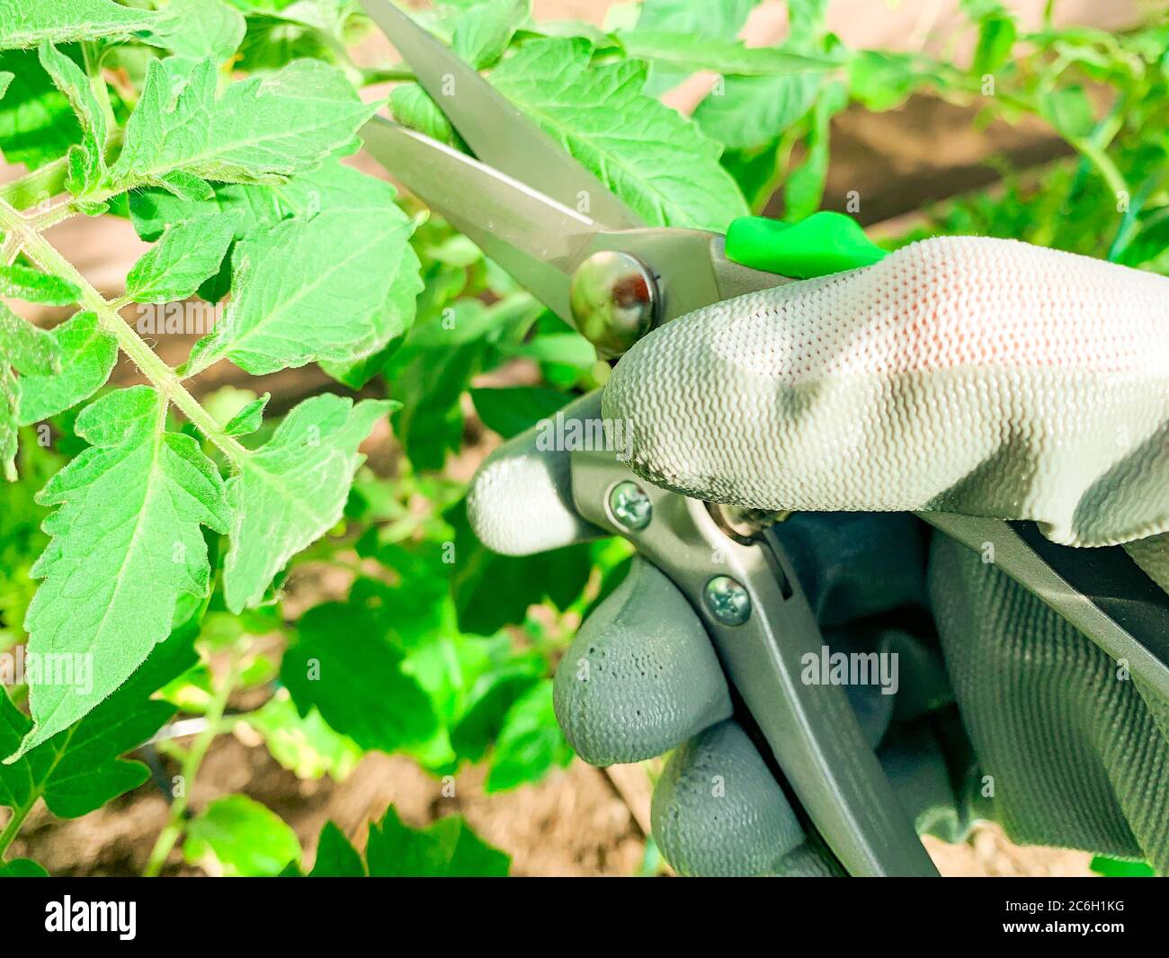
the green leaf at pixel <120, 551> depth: 211mm.
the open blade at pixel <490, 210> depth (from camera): 276mm.
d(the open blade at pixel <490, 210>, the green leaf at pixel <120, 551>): 105mm.
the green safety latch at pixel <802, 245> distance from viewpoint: 242mm.
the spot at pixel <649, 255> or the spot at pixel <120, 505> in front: The spot at pixel <120, 505>.
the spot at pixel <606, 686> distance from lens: 258mm.
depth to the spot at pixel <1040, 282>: 212mm.
